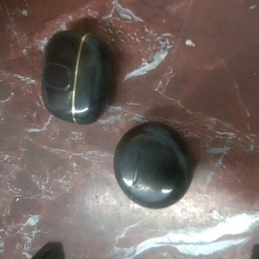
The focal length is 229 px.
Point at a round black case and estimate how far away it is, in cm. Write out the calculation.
Position in the image: (153, 164)
Edges: (134, 127), (171, 205)
Span in the image = sqrt((171 - 134)**2 + (205 - 127)**2) = 86 px
Real span ~ 4.8 cm
Depth = focal length * real span / span in the image = 229 * 4.8 / 86 = 12.8 cm
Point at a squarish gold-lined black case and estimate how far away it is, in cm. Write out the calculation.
Position in the image: (77, 78)
Edges: (42, 73), (109, 81)
Span in the image = sqrt((109 - 42)**2 + (81 - 73)**2) = 67 px
Real span ~ 4.2 cm
Depth = focal length * real span / span in the image = 229 * 4.2 / 67 = 14.4 cm
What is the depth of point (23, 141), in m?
0.184
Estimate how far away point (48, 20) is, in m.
0.163
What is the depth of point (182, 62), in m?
0.139
